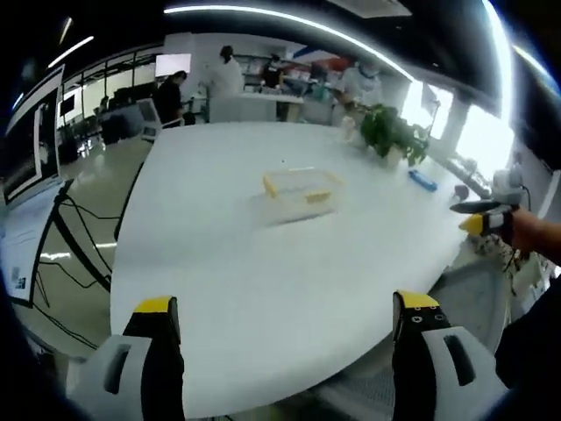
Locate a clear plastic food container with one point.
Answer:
(300,195)

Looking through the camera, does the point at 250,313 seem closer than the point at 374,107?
Yes

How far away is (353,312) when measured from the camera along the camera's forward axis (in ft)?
0.850

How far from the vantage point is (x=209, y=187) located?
460 millimetres

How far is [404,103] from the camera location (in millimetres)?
4222

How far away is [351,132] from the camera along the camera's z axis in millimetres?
1025

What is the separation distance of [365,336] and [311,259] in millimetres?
176

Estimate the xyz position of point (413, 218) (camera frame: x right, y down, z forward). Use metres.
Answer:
(0.417, 0.028, 0.503)

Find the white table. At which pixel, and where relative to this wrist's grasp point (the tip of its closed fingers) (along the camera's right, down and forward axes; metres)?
(262, 290), offset (-0.034, 0.077, 0.150)

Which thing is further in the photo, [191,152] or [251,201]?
[191,152]

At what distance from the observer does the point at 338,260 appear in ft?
1.124

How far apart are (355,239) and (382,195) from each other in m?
0.288

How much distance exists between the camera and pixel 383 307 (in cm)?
26.8

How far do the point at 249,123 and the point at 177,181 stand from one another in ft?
2.413

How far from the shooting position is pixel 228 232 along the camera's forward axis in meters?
0.355

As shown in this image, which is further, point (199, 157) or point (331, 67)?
point (331, 67)

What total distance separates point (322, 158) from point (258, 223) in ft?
1.545

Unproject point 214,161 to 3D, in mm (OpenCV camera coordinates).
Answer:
(-240, -162, 576)

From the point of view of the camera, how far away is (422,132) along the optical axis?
685 mm
